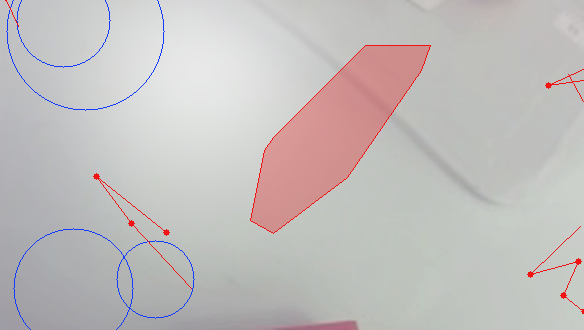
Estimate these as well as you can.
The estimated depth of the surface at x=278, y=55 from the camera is 16.3 centimeters.
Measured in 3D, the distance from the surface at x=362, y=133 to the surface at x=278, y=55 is 3.7 centimeters.
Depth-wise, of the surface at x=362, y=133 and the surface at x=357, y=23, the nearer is the surface at x=362, y=133.
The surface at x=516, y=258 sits 13.8 centimeters from the camera.
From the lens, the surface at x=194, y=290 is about 12.1 centimeters away.
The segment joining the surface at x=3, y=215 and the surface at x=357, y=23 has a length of 12.9 centimeters.
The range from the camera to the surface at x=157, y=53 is 15.8 centimeters.
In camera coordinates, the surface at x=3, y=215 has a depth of 12.3 centimeters.
